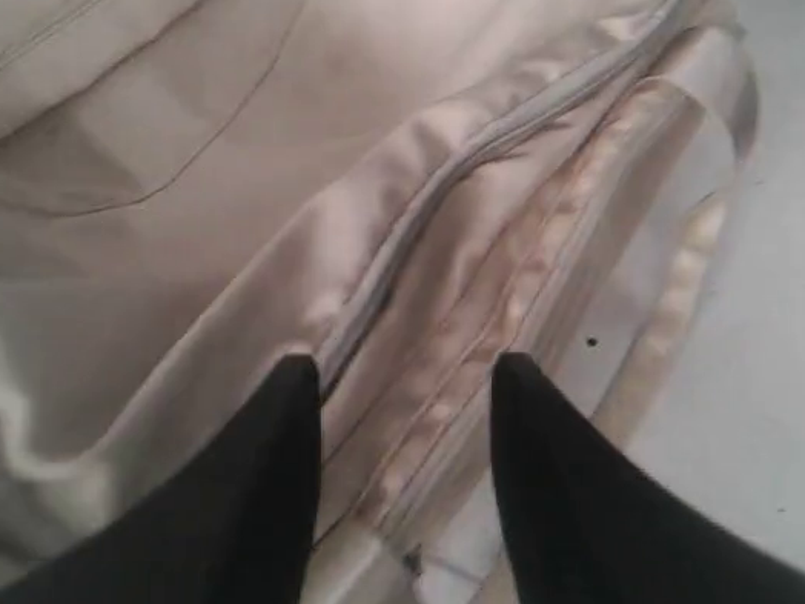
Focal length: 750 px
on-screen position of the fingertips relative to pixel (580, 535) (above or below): above
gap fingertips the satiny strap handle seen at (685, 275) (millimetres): 320
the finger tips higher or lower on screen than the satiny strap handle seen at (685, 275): lower
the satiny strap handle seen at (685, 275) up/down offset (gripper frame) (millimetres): down 103
